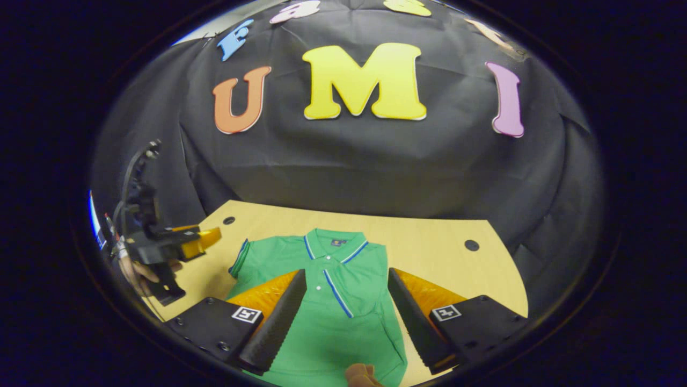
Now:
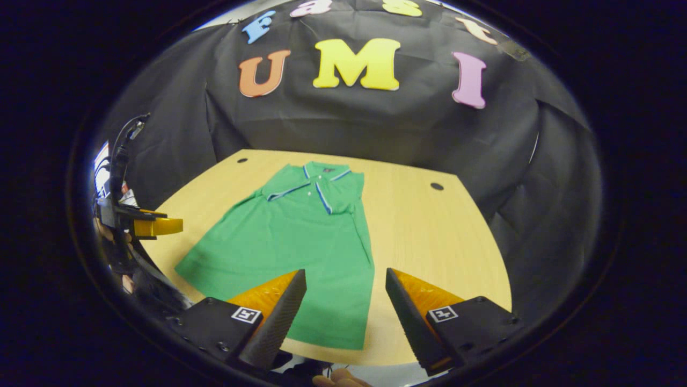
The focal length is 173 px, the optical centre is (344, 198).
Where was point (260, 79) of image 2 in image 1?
[237, 108]
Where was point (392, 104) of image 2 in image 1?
[418, 142]
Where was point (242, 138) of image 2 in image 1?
[227, 187]
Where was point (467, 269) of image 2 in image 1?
out of view
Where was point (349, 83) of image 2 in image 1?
[355, 110]
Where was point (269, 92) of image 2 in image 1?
[249, 127]
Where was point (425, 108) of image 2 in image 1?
[460, 145]
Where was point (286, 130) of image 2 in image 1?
[277, 180]
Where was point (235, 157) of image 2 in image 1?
[221, 215]
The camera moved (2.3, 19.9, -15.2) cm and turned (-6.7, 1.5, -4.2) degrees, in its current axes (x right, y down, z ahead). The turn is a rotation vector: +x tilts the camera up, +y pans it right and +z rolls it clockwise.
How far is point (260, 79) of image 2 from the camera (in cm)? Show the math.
In image 1: (237, 108)
Lens distortion: too large to triangulate
Depth by eye ~ 56.6 cm
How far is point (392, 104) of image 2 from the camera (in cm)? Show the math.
In image 1: (418, 142)
Lens distortion: too large to triangulate
Depth by eye ~ 56.2 cm
